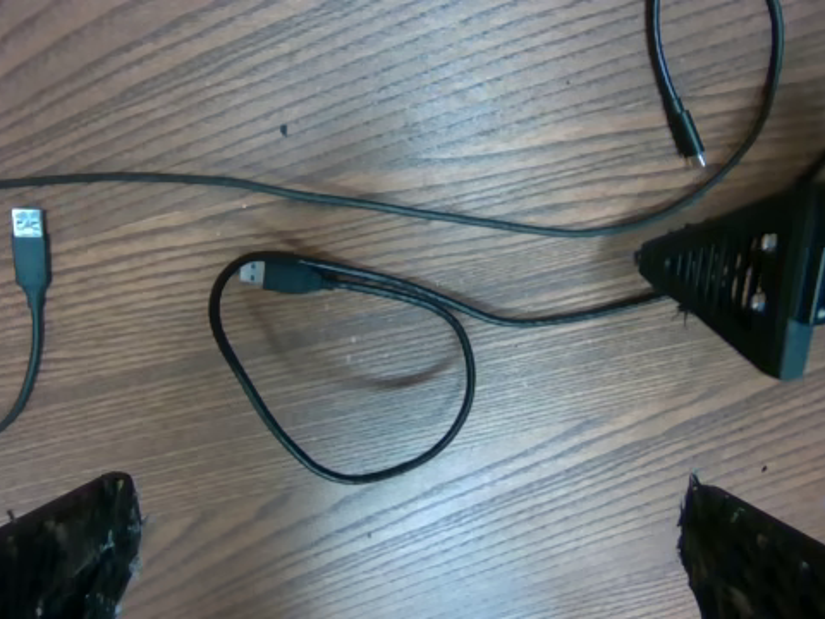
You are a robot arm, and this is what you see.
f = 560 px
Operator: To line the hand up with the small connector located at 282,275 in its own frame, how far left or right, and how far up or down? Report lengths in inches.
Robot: Move 2.7in left and 1.4in down.
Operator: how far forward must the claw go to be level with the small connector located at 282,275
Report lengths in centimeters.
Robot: Close to 18.8cm.
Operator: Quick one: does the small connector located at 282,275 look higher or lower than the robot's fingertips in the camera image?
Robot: The small connector located at 282,275 is higher in the camera image.
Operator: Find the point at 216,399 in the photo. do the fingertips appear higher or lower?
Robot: In the photo, the fingertips appear lower than the point at 216,399.
